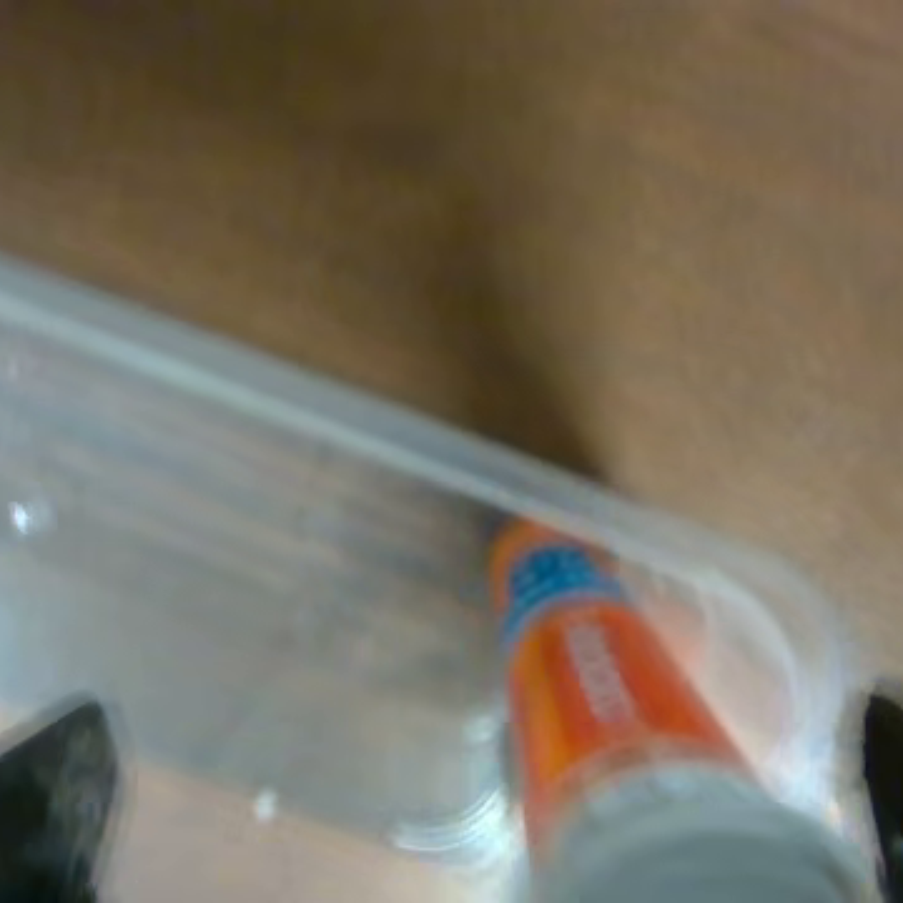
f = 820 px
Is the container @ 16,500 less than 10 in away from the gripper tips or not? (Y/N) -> Y
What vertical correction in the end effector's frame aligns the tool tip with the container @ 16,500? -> 1.2 in down
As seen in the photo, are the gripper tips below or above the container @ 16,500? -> below
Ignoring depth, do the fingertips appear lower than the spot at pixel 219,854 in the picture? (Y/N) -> N
